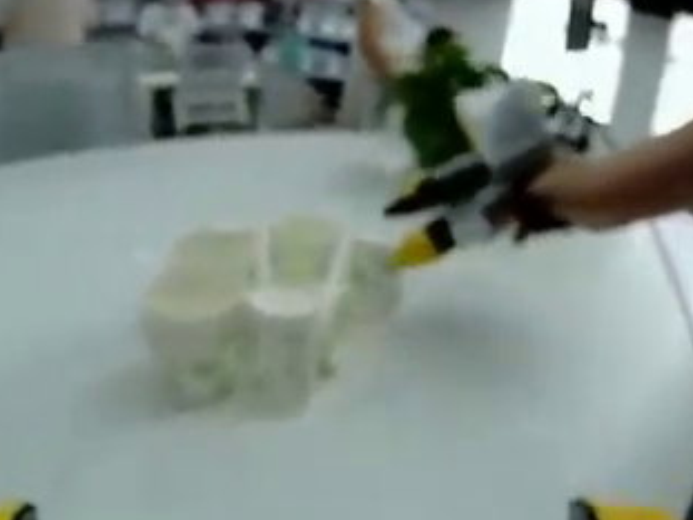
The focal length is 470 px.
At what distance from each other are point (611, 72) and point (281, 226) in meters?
5.295

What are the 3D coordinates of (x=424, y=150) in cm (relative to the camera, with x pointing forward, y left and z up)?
(87.7, -14.9, 20.7)

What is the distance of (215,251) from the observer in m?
0.402

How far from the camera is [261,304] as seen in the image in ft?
1.044

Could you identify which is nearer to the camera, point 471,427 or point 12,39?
point 471,427

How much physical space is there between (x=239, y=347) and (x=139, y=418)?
0.308 ft

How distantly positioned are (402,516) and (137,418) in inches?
7.83

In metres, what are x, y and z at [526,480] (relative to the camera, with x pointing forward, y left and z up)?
(0.311, -0.140, -0.160)

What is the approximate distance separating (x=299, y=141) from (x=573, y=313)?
904 millimetres

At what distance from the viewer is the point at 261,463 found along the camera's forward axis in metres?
0.294

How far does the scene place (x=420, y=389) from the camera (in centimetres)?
39.4

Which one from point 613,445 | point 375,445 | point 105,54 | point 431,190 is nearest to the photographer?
point 375,445

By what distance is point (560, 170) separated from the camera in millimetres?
373

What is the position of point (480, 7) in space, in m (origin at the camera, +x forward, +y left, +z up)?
(5.283, -1.758, 3.208)

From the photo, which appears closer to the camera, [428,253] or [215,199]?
[428,253]

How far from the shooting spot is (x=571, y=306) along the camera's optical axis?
0.595m

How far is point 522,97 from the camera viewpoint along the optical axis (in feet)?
1.125

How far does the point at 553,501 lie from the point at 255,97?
115.49 inches

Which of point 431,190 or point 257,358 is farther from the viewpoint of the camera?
point 431,190

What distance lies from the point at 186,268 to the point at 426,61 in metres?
0.691

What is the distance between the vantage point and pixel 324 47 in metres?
4.929

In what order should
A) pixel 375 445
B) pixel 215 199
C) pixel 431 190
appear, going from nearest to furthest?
pixel 375 445
pixel 431 190
pixel 215 199

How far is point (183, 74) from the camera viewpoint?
2.674m
